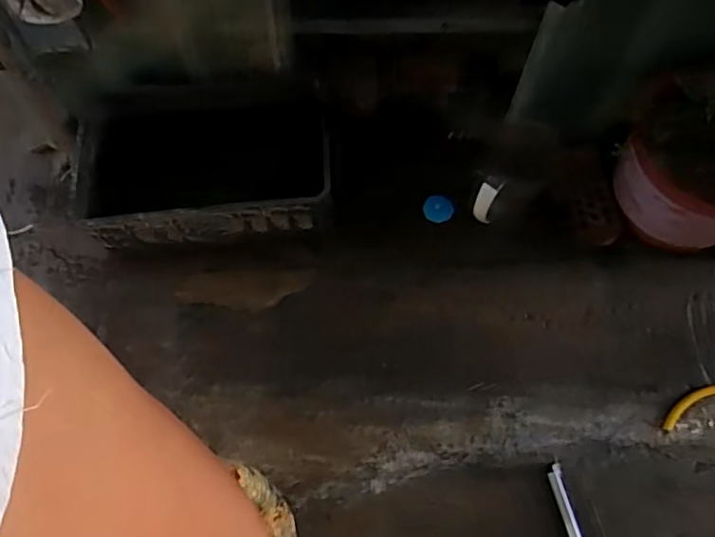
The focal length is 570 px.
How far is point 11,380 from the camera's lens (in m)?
0.140

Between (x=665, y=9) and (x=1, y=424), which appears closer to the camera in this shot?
(x=1, y=424)

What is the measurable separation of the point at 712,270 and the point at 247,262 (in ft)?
3.437

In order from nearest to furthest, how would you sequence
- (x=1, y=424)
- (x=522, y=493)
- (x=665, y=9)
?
(x=1, y=424) → (x=665, y=9) → (x=522, y=493)

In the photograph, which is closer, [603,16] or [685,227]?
[603,16]

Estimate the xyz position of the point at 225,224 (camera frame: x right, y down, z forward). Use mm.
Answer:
(-291, -97, 1260)

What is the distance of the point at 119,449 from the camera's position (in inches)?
8.30

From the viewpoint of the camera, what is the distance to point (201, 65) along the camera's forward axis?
133.5 cm

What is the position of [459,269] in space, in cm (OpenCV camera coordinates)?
(23.9, 0.3, 134.0)

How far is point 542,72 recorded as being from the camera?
3.867 feet

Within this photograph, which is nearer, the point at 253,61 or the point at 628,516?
the point at 628,516

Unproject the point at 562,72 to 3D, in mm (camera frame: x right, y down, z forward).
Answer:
(424, -404, 1180)

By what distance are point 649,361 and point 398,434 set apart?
0.578 metres

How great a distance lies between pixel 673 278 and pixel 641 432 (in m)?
0.352

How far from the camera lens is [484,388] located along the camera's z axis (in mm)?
1255

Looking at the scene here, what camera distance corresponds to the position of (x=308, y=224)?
1295 mm

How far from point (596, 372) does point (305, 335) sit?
0.648 m

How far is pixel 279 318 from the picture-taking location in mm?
1303

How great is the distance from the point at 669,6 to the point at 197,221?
1014 mm

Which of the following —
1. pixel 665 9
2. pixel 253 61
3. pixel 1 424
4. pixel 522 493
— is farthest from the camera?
pixel 253 61

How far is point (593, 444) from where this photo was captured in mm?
1212

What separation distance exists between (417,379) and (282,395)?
0.301 meters

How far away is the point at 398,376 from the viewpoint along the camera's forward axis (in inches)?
49.94
